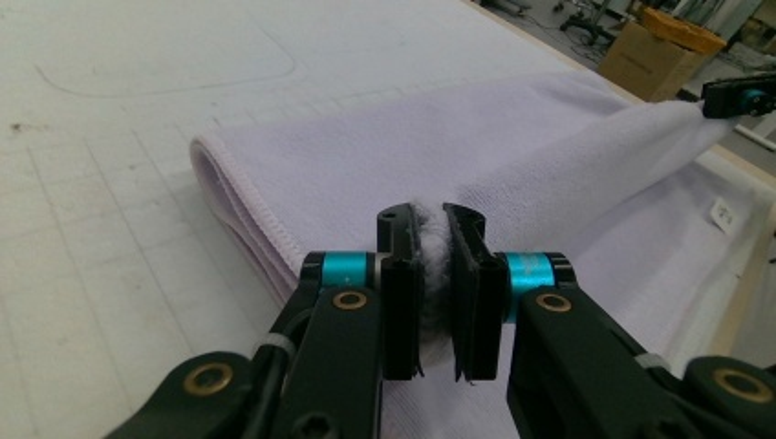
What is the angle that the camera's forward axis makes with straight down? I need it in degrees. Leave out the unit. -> 47
